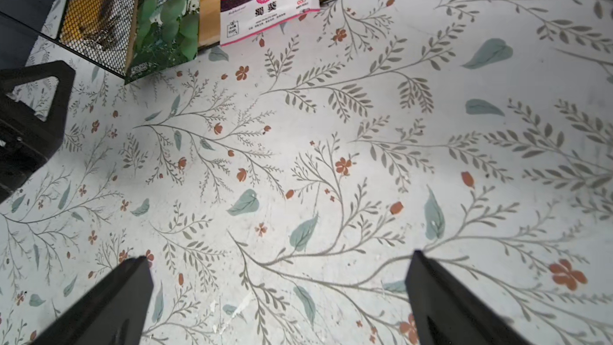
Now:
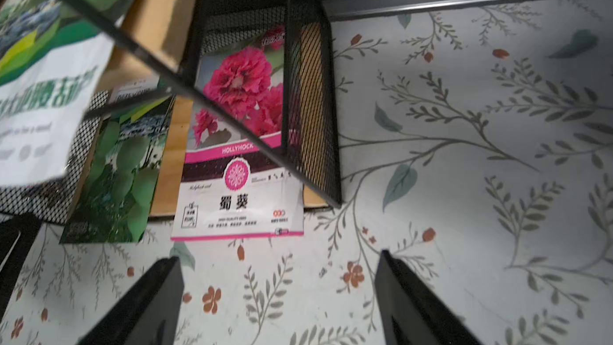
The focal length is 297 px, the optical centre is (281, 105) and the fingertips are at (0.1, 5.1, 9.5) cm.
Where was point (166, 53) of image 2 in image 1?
out of view
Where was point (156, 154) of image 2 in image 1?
[194, 4]
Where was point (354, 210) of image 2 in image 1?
[342, 0]
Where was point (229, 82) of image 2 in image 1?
out of view
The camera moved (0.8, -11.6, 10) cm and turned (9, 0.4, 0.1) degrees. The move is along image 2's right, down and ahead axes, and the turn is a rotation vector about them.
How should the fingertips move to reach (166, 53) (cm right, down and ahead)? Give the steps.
Same point in image 1: out of view, so can't triangulate
Estimated depth: about 8.6 cm
Right of the camera = (x - centre x) * depth / focal length = (166 - 281) * 8.6 / 297 = -3.3 cm
Down from the camera = (y - centre y) * depth / focal length = (53 - 105) * 8.6 / 297 = -1.5 cm
Offset = (right, down, depth) - fingertips = (-3.3, -1.5, 8.6) - (0.1, 5.1, 9.5) = (-3.4, -6.6, -0.9) cm
Would the fingertips close on that exact spot? no
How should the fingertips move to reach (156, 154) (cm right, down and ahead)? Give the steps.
Same point in image 1: (194, 4)
Lens distortion: small, but non-square pixels can throw off triangulation
Estimated depth: about 30.0 cm
Right of the camera: about -12.6 cm
Down from the camera: about 4.6 cm
Offset = (right, down, depth) - fingertips = (-12.6, 4.6, 30.0) - (0.1, 5.1, 9.5) = (-12.7, -0.5, 20.5) cm
Would the fingertips close on that exact spot? no
